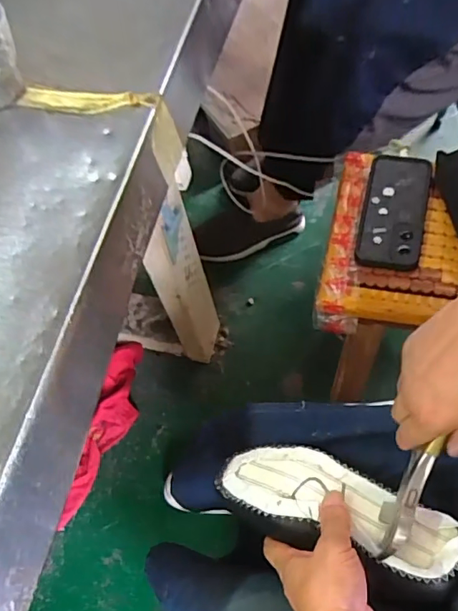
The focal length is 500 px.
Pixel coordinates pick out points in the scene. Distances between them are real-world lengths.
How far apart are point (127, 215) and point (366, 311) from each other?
0.322 m

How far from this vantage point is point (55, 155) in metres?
0.448

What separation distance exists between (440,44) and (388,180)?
233mm

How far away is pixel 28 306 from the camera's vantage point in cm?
38.1

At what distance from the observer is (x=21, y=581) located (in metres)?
0.299

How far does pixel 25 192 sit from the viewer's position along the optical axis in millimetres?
433

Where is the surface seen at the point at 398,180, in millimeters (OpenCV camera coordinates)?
(225, -140, 703)

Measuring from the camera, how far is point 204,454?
1.739 ft

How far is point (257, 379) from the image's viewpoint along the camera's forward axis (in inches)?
43.69

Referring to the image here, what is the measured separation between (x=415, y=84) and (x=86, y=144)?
0.633 metres

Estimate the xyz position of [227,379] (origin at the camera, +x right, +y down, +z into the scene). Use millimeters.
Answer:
(1, 186, 1115)

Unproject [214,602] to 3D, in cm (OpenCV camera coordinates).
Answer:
(-1.7, 29.6, 43.7)

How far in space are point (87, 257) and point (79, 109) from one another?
137mm

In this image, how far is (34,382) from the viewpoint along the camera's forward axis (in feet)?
1.135

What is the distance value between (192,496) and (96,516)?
53.8 centimetres

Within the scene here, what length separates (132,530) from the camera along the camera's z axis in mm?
948

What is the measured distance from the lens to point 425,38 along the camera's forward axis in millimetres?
802
